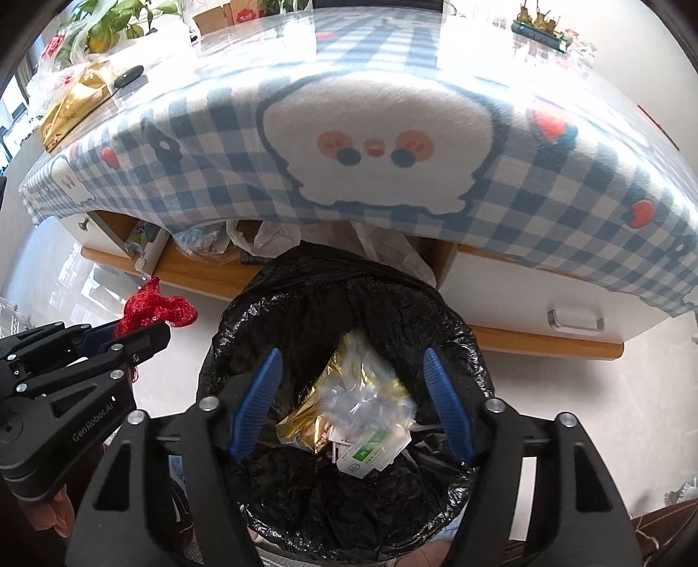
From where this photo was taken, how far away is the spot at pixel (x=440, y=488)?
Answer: 0.184 meters
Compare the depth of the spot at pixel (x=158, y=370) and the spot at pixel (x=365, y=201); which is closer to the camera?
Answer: the spot at pixel (x=365, y=201)
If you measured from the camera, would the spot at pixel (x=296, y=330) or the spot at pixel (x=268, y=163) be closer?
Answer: the spot at pixel (x=268, y=163)
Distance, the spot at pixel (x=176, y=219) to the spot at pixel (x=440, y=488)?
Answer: 0.321 meters
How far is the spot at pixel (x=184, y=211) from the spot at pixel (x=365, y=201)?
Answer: 0.134 meters
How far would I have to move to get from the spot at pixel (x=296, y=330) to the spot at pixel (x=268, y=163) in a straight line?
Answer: 0.217 meters
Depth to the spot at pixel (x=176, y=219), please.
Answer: 0.171 meters
